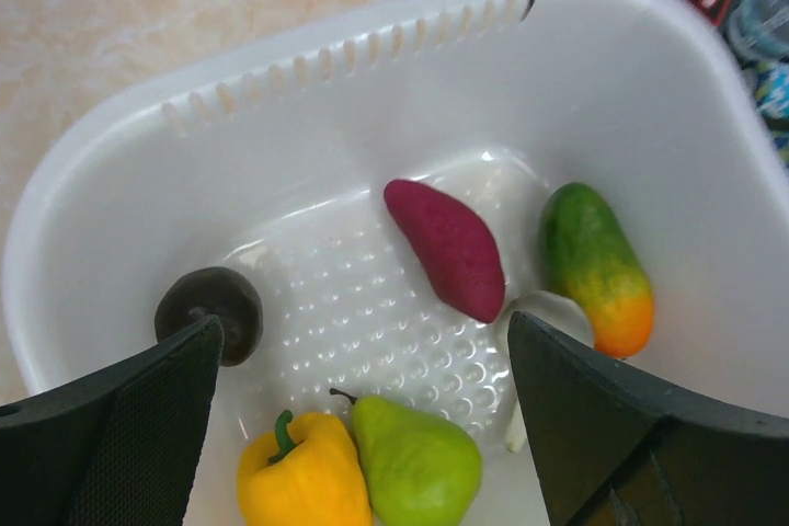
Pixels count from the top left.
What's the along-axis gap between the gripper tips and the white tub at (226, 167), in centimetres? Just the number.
11.6
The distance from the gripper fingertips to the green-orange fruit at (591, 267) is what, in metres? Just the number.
0.205
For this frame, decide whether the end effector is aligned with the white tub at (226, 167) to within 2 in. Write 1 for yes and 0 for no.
0
